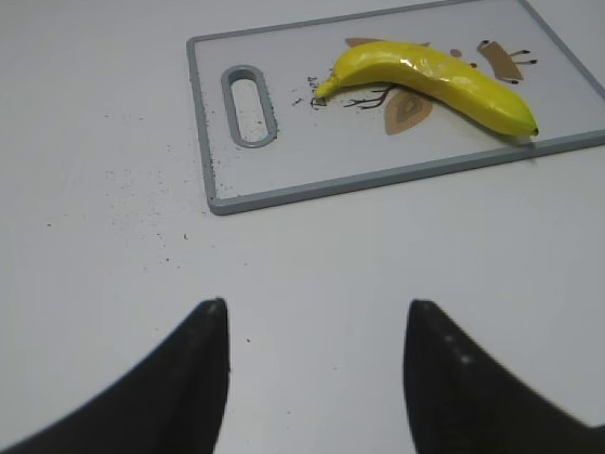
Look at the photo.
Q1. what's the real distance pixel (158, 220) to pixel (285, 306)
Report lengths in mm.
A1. Roughly 120 millimeters.

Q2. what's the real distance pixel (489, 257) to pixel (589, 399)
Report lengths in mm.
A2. Roughly 103 millimeters.

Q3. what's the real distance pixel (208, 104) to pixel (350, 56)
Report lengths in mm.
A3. Roughly 131 millimeters.

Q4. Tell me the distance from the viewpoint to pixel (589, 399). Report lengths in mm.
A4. Pixel (589, 399) sits about 312 millimeters away.

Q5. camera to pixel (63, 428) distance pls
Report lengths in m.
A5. Estimated at 0.072 meters.

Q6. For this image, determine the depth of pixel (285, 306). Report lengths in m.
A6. It's roughly 0.353 meters from the lens.

